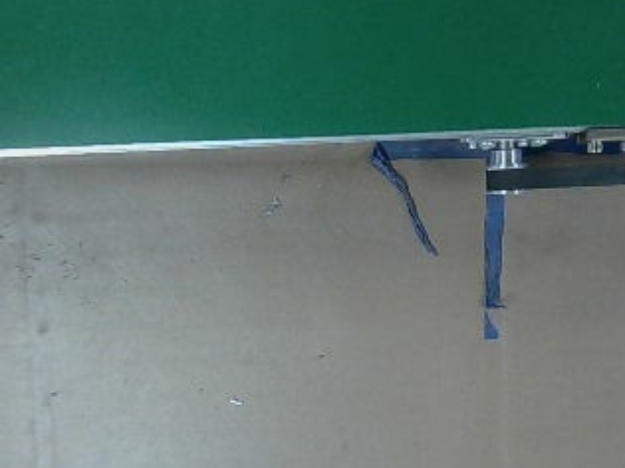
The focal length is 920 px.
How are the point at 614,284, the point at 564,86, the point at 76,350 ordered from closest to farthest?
the point at 564,86
the point at 614,284
the point at 76,350

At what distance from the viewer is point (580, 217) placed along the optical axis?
1.574 ft

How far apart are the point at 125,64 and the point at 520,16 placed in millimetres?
178

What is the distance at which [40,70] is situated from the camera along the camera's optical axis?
43.3cm

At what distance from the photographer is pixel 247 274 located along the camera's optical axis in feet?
1.639

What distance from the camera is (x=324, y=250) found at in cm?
49.5

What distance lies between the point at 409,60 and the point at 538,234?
0.128 metres

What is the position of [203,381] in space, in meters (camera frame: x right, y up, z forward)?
(-0.059, -0.081, 0.504)

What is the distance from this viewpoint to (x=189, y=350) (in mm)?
504

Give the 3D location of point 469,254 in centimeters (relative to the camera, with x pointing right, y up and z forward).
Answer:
(8.3, -1.1, 48.7)

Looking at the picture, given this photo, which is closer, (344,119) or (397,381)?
(344,119)

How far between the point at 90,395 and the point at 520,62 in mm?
288

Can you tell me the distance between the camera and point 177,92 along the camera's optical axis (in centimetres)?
42.6

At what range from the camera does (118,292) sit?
507mm

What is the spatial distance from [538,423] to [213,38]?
259 mm

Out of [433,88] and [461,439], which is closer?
[433,88]

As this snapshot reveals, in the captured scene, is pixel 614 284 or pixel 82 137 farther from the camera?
pixel 614 284

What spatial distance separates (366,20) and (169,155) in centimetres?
14.1

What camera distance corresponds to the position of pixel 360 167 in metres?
0.491

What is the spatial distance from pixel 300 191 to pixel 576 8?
169 millimetres

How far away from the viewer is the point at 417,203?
48.9 centimetres

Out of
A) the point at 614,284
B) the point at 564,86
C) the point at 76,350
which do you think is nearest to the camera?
the point at 564,86

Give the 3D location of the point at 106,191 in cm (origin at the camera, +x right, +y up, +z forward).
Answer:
(-11.0, 2.2, 50.5)
